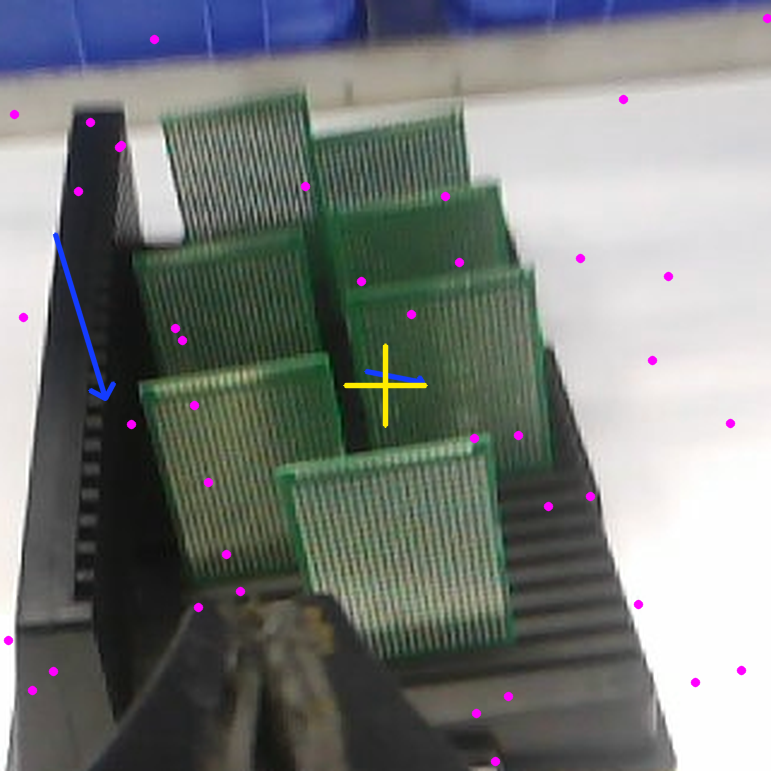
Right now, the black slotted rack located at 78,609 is 18.3cm from the gripper tips.
